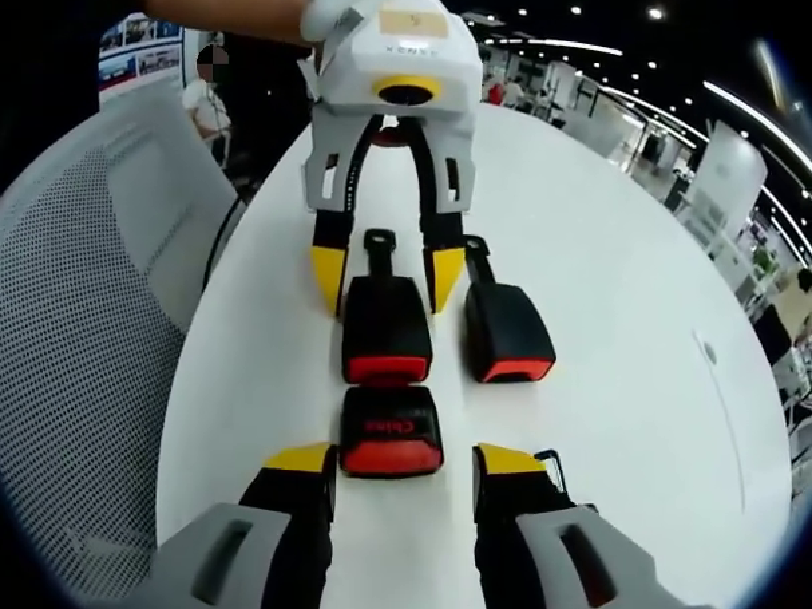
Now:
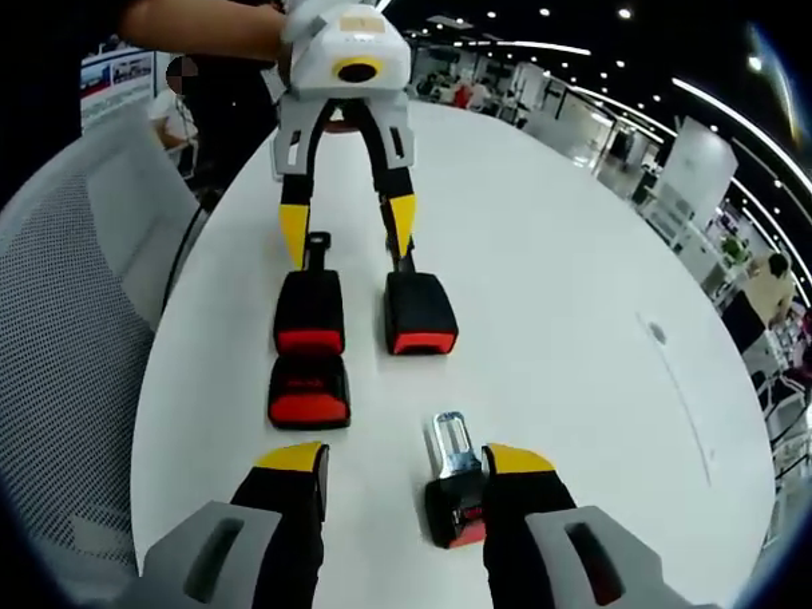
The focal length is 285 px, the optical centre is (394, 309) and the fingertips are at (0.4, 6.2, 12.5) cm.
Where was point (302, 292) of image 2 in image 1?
[372, 305]
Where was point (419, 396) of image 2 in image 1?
[510, 430]
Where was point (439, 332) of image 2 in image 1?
[537, 359]
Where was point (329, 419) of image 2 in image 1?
[420, 469]
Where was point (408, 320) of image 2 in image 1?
[503, 345]
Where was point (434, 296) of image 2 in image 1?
[525, 315]
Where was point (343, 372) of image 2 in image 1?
[433, 409]
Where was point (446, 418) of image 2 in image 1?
[542, 457]
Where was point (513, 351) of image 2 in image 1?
[597, 377]
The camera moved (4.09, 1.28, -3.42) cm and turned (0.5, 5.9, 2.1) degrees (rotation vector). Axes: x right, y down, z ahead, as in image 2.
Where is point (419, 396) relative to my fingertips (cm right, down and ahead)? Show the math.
Match in image 1: (510, 430)
Lens distortion: too large to triangulate
Estimated depth ≈ 20.0 cm
Right of the camera ≈ 1.8 cm
Down from the camera ≈ 6.3 cm
From the fingertips = (right, down, depth) - fingertips = (1.8, 6.3, 20.0) - (0.4, 6.2, 12.5) = (1.4, 0.1, 7.5) cm
If I closed now, would that point be between the fingertips? no
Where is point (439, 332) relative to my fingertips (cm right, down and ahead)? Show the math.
Match in image 1: (537, 359)
Lens distortion: too large to triangulate
Estimated depth ≈ 20.6 cm
Right of the camera = (x - centre x) * depth / focal length = (439 - 394) * 20.6 / 285 = 3.3 cm
Down from the camera = (y - centre y) * depth / focal length = (332 - 309) * 20.6 / 285 = 1.7 cm
From the fingertips = (right, down, depth) - fingertips = (3.3, 1.7, 20.6) - (0.4, 6.2, 12.5) = (2.9, -4.5, 8.1) cm
If I closed now, would that point be between the fingertips? no
